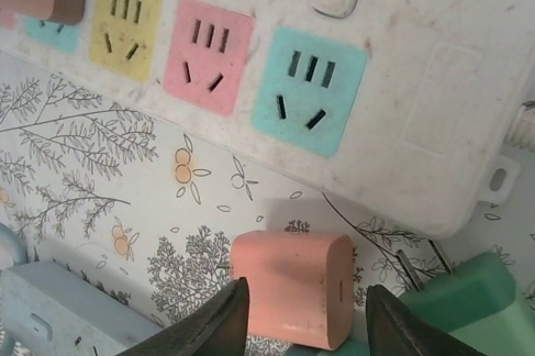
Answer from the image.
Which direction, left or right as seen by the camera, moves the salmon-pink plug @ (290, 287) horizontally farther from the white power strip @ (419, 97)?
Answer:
left
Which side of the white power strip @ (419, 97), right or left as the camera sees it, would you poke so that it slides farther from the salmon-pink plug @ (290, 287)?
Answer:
left
